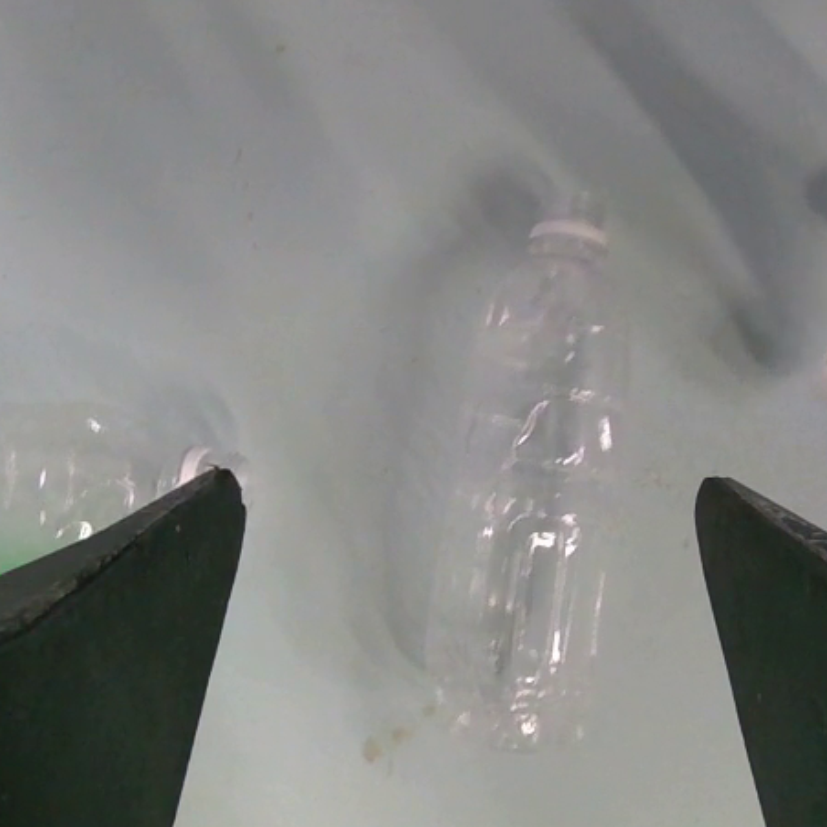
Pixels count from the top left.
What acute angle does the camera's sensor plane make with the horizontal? approx. 12 deg
